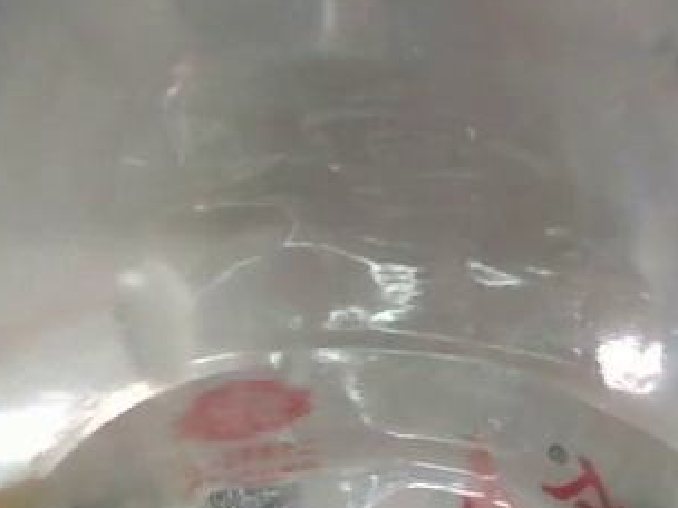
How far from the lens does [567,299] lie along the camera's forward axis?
0.121 meters

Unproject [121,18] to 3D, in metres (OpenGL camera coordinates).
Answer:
(-0.028, 0.030, -0.110)

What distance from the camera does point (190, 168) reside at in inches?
4.61

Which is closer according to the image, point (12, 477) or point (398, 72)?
point (398, 72)

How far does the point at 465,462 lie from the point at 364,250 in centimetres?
3.4

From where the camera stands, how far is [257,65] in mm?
111

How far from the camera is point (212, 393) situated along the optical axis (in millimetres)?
126

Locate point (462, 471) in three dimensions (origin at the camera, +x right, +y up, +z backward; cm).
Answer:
(1.8, -3.1, -12.5)

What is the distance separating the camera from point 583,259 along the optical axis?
11.9 centimetres

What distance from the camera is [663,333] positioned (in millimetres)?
122

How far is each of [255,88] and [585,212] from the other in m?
0.047

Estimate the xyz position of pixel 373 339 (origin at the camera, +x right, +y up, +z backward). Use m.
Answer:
(0.005, -0.012, -0.123)

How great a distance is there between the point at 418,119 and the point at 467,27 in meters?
0.013

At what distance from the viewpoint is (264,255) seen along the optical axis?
0.398 feet

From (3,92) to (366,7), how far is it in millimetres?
49

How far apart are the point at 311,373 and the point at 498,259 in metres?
0.031

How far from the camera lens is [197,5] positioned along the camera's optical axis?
10.9 cm

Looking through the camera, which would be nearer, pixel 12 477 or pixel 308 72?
pixel 308 72

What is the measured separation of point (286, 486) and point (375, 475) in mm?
13

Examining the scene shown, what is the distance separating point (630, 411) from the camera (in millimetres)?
124

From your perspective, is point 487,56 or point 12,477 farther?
point 12,477
